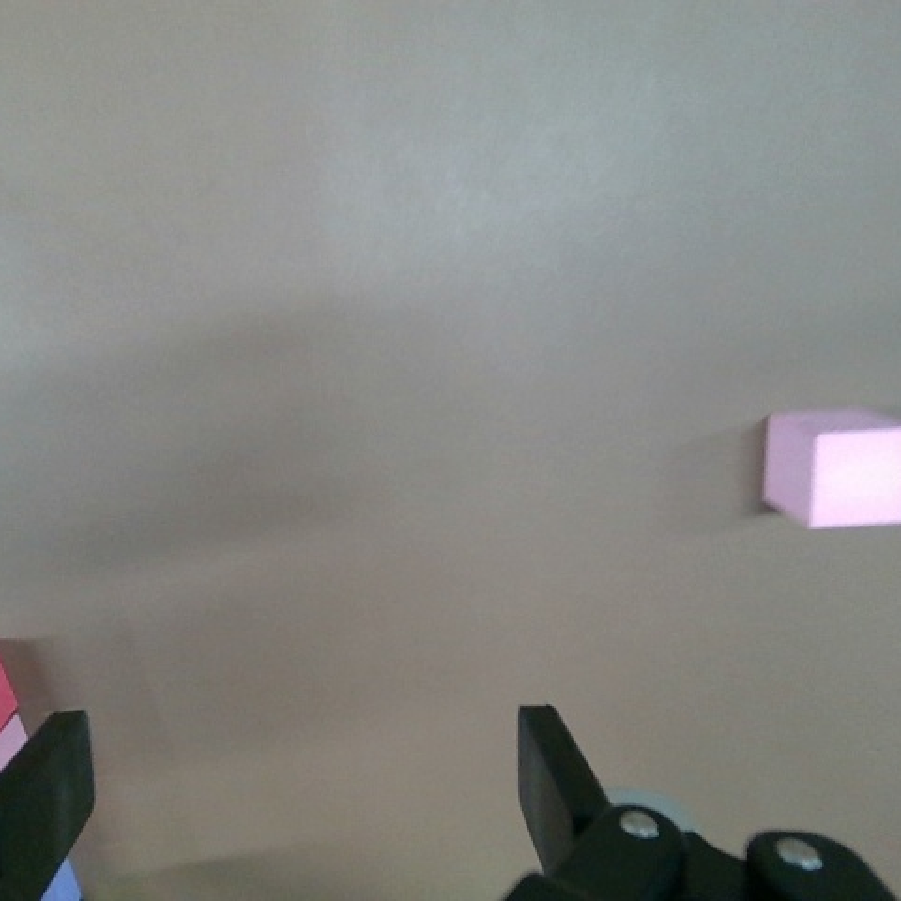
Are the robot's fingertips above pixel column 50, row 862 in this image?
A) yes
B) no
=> A)
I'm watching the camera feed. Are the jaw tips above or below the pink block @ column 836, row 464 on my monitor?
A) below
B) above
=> A)
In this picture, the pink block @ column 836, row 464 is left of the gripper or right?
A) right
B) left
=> A)
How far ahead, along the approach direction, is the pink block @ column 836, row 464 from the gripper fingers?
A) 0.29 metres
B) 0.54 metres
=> A)
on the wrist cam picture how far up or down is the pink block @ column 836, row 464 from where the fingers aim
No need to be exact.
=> 0.02 metres up
